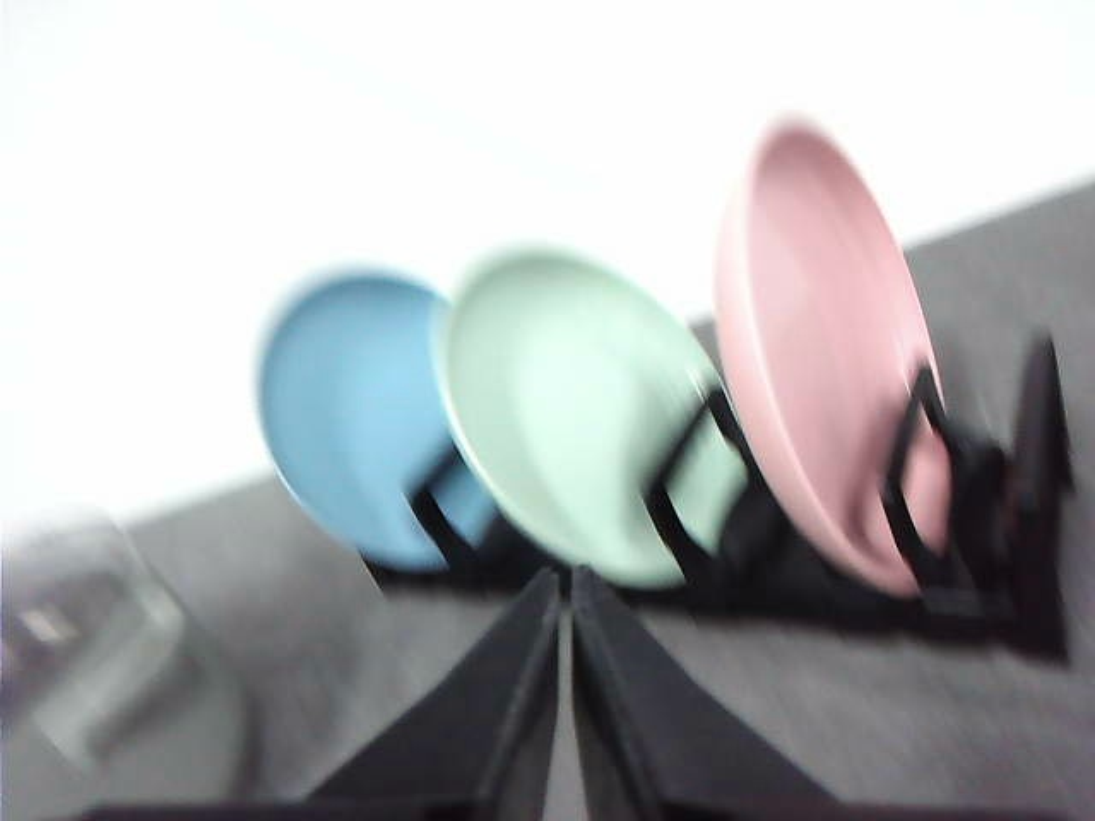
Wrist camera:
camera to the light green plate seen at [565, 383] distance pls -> Estimated at 0.451m.
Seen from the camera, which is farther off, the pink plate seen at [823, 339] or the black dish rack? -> My answer is the pink plate.
